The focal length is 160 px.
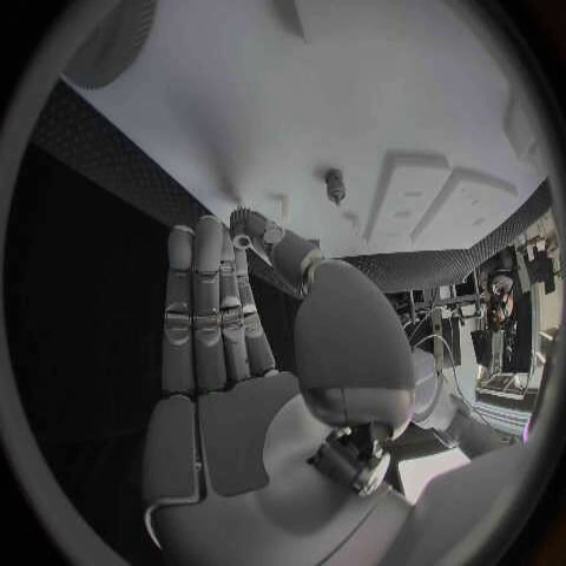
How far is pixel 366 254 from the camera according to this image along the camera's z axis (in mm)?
227

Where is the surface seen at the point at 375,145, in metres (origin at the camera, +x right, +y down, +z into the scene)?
(0.061, -0.069, 0.075)

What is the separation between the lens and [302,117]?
68 mm

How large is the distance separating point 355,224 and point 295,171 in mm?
87

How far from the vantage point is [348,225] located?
16.2 centimetres

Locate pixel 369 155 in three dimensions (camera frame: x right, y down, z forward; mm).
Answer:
(60, -67, 82)

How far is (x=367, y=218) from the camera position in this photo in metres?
0.146

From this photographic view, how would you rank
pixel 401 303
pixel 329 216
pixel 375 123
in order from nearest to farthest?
1. pixel 375 123
2. pixel 329 216
3. pixel 401 303

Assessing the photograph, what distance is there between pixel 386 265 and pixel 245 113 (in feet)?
1.021

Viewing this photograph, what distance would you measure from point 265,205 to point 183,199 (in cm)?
8.0

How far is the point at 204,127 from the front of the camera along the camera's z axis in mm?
70

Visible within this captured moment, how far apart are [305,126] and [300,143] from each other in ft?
0.034

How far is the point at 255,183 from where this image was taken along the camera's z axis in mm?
115

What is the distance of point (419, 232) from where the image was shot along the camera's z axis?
146 mm

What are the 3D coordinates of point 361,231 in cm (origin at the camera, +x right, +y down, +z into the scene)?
(9.8, -4.8, 17.0)

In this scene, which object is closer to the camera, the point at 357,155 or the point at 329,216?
the point at 357,155

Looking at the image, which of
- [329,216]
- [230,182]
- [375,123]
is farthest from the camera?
[329,216]

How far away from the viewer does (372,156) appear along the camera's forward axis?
83 mm

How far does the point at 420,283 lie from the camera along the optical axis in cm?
38.7

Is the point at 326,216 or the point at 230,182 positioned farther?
the point at 326,216

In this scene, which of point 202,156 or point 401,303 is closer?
point 202,156

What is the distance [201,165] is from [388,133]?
0.408ft

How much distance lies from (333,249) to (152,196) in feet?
0.742
